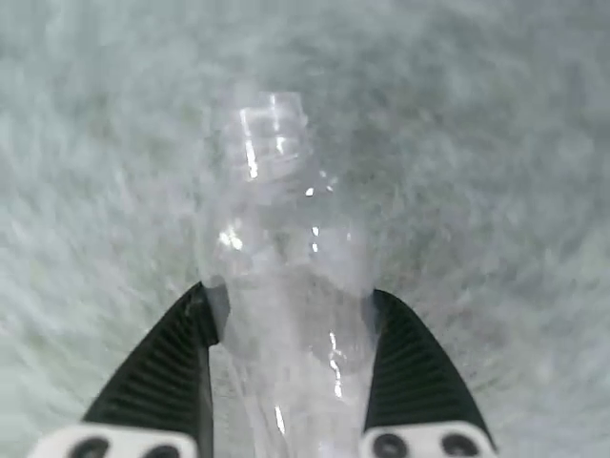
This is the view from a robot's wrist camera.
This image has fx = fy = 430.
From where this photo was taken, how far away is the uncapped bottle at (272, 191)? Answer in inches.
About 4.4 in.
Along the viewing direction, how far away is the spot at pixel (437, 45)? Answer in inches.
About 4.0 in.
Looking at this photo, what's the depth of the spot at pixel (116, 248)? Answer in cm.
About 14.0 cm.
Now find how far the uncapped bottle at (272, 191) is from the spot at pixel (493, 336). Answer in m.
About 0.085 m.
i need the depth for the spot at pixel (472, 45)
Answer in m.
About 0.101 m.
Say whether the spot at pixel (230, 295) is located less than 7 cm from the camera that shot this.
No.
